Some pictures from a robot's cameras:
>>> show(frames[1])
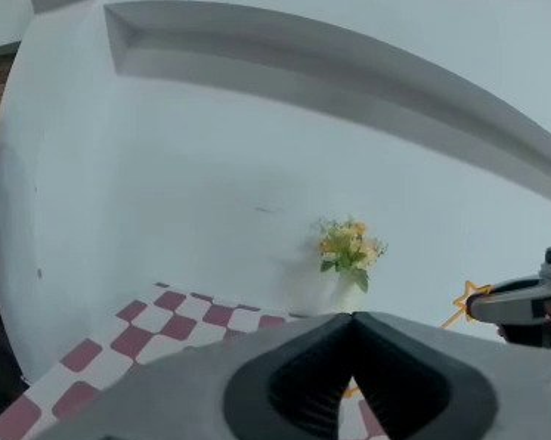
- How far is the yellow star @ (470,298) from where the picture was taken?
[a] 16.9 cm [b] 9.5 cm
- [a] 16.9 cm
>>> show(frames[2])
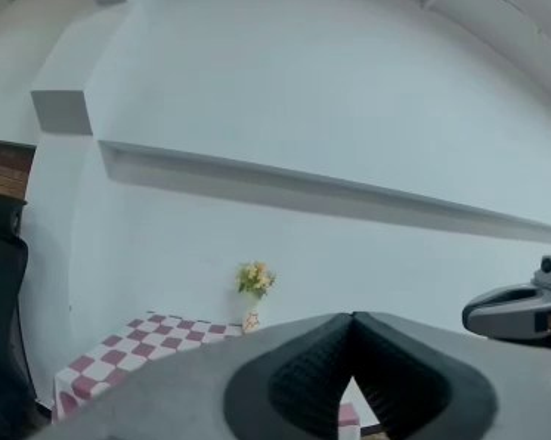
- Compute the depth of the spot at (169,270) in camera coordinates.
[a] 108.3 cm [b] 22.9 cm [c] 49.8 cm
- [a] 108.3 cm
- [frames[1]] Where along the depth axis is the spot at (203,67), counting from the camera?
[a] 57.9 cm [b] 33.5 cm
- [a] 57.9 cm
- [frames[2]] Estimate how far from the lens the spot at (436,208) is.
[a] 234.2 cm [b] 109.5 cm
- [b] 109.5 cm
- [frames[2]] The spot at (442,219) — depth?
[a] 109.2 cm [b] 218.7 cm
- [a] 109.2 cm
